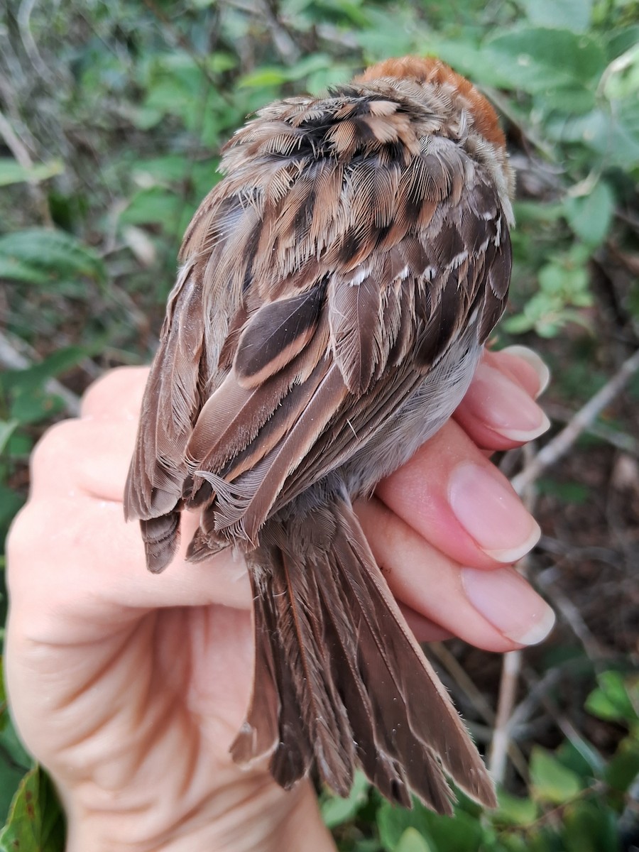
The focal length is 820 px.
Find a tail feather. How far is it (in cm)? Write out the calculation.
Position in the image: (346, 672)
Edge pixels: (270, 521), (436, 810)
Size in pixels = sqrt((436 - 270)**2 + (810 - 521)**2) = 333 px
Actual size ~ 5.2 cm
Distance = focal length * actual size / size in pixels = 820 * 5.2 / 333 = 12.8 cm
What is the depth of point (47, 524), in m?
0.135
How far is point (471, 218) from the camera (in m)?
0.126
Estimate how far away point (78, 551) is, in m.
0.130
